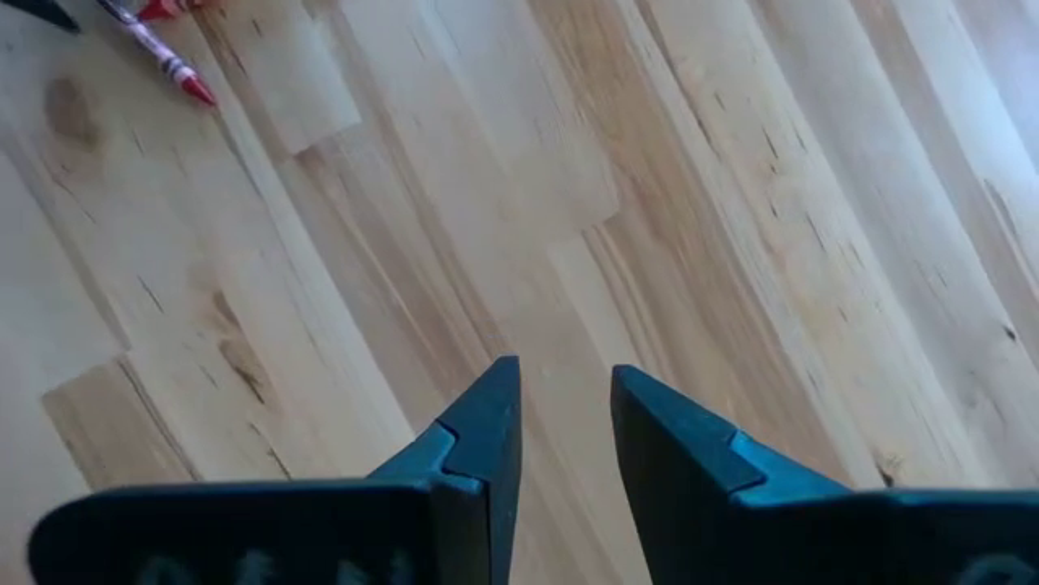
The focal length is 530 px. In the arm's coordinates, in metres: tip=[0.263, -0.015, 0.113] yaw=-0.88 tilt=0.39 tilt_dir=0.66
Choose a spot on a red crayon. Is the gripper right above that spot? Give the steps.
Red crayon: at (174, 67)
Where the gripper would land: (549, 344)
Offset right in the picture ≈ -0.159 m
Offset up in the picture ≈ 0.117 m
Picture right, in the arm's axes = (cos(yaw), sin(yaw)) = (cos(-0.88), sin(-0.88)) = (0.637, -0.771)
Picture up, in the arm's axes = (-sin(yaw), cos(yaw)) = (0.771, 0.637)
Move = offset right × picture right + offset up × picture up = -0.159 × (0.637, -0.771) + 0.117 × (0.771, 0.637) = (-0.011, 0.197) m
Target = tip + move = (0.263, -0.015) + (-0.011, 0.197) = (0.252, 0.182) m
Distance to move = √((-0.011)² + 0.197²) = 0.197 m
Lined up (within 0.02 m)? 0.197 ≥ 0.02, so no
